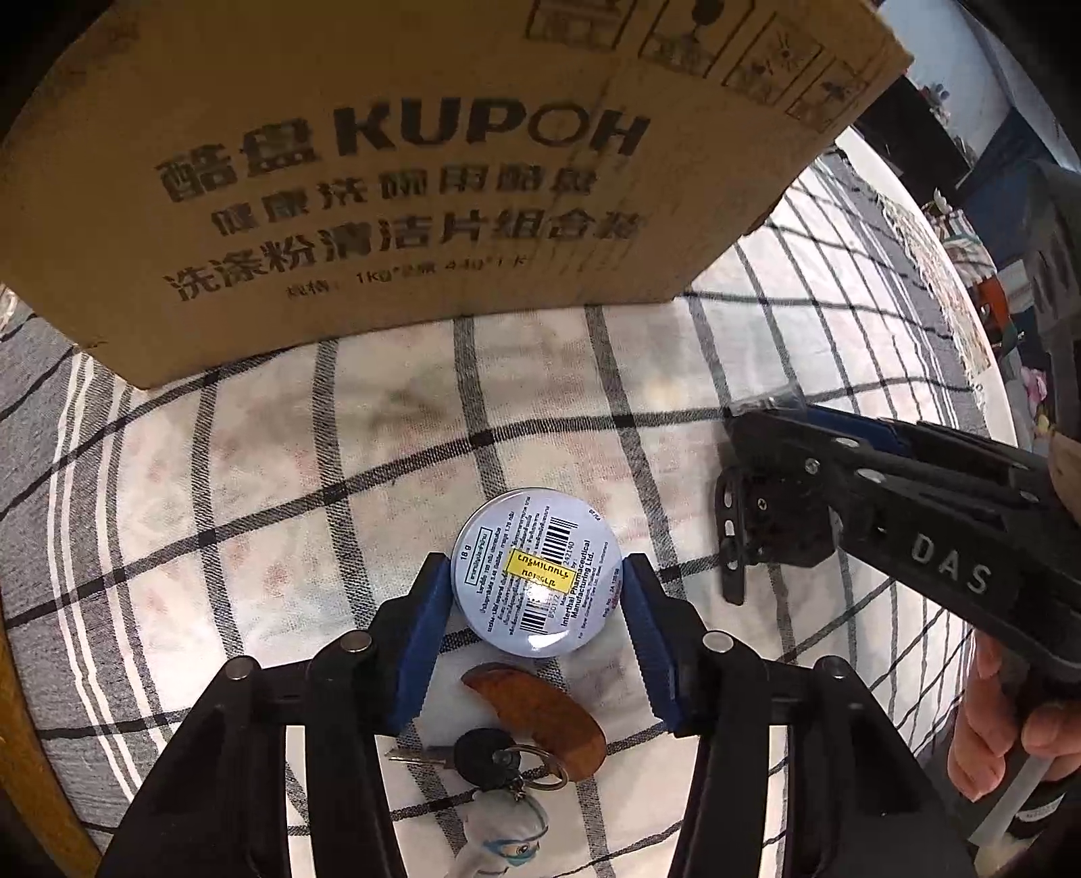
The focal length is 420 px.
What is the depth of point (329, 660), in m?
0.068
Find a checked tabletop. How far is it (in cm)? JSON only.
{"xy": [269, 473], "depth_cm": 11.9}
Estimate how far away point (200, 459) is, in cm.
11.3
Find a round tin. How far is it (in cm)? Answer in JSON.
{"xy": [535, 573], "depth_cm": 11.0}
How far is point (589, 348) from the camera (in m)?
0.154
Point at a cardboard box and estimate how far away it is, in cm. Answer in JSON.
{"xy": [405, 169], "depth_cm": 6.8}
